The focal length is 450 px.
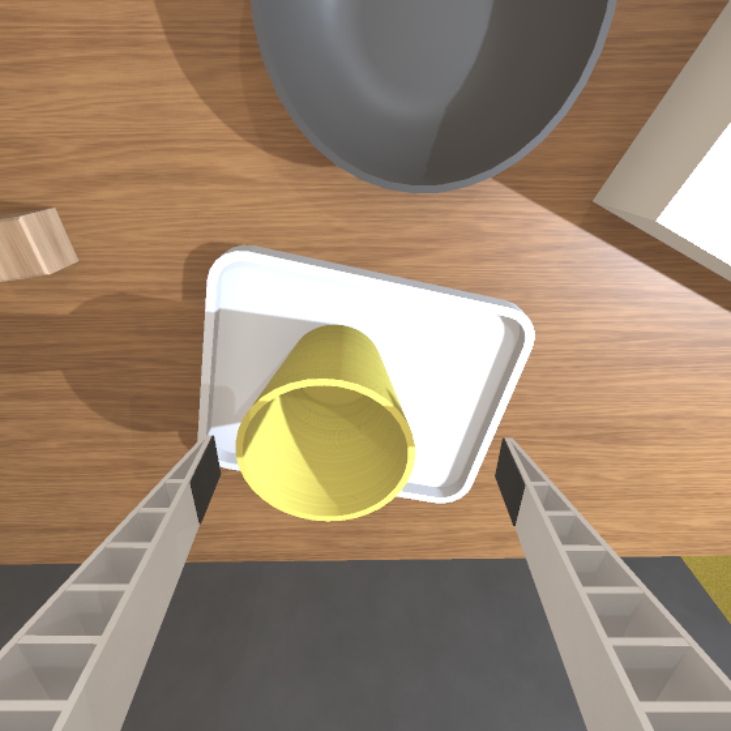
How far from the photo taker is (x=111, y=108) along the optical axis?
7.84 inches

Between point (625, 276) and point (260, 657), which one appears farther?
point (260, 657)

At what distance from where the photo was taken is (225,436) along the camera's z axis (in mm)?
279

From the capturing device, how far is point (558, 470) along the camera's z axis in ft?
0.974

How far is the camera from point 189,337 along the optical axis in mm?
251

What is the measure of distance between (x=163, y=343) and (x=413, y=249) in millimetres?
148

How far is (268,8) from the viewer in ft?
0.521

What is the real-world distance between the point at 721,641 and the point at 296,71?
628 millimetres

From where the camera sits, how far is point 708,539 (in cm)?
32.8

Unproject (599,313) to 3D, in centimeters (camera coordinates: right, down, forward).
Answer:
(12.8, -2.8, 24.5)

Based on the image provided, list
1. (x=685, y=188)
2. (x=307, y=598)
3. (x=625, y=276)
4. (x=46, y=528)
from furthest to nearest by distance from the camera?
(x=307, y=598) > (x=46, y=528) > (x=625, y=276) > (x=685, y=188)

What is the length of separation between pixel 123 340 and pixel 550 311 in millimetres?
237

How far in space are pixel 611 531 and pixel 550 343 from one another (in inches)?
6.57

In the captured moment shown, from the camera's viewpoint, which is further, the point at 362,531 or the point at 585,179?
the point at 362,531

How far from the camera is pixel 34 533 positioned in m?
0.322

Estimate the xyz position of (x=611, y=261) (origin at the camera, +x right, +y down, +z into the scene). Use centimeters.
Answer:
(12.7, -5.4, 23.2)

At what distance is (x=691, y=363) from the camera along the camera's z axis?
260 mm
